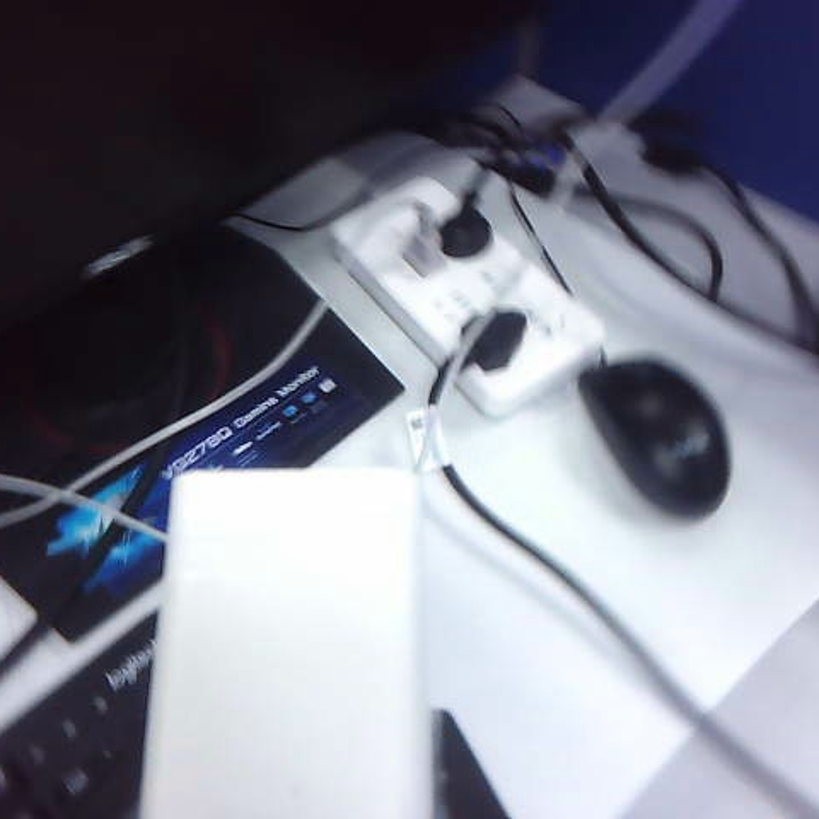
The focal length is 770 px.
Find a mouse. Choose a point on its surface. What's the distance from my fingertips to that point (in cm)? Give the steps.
Where the fingertips would meet: pixel (300, 722), depth ≈ 9.5 cm
Mouse: pixel (656, 437), depth ≈ 42.3 cm
Ahead = object depth - fingertip depth = 42.3 - 9.5 = 32.8 cm
Right of the fingertips ≈ 16.1 cm
Down from the fingertips ≈ -2.4 cm
Straight-line distance = sqrt(ahead^2 + right^2 + down^2) = sqrt(32.8^2 + 16.1^2 + (-2.4)^2) = 36.6 cm
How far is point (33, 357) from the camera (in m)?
0.48
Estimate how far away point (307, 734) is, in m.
0.08
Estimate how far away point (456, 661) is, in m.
0.39
